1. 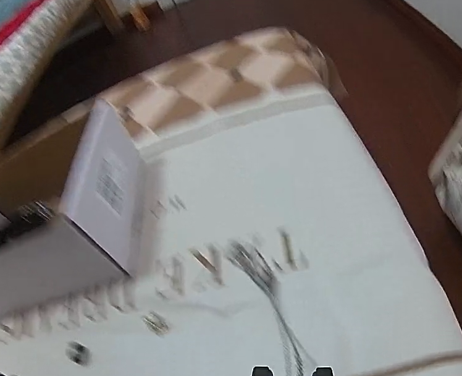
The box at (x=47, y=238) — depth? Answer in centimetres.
21.5
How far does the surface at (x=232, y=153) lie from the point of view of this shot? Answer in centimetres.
30.1
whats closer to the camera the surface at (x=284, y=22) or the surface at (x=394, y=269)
surface at (x=394, y=269)
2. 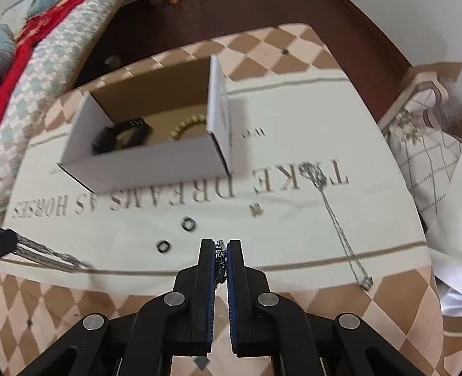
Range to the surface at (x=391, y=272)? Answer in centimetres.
19.4
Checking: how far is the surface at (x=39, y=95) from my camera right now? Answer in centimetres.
50.6
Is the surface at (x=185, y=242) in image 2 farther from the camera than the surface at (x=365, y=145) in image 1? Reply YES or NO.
NO.
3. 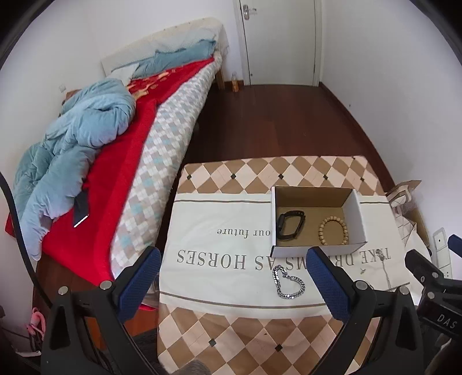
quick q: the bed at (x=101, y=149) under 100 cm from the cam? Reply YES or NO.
YES.
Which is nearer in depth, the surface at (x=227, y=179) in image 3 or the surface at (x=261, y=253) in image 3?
surface at (x=261, y=253) in image 3
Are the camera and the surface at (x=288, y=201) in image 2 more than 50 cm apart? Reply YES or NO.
NO.
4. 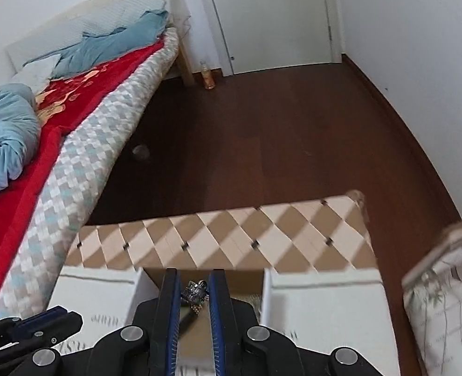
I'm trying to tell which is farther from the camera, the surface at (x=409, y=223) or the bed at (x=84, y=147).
surface at (x=409, y=223)
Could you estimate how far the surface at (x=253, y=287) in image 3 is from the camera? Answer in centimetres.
29.6
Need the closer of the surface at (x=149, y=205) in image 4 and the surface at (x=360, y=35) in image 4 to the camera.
surface at (x=149, y=205) in image 4
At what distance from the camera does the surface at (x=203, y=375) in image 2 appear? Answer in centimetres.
18.6
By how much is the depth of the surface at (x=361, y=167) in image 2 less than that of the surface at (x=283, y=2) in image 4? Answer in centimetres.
146.4
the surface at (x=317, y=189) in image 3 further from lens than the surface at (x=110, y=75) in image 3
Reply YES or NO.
NO.
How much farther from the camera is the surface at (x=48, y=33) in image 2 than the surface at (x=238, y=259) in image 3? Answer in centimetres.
32.7
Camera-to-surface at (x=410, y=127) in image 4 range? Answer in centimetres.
115.4
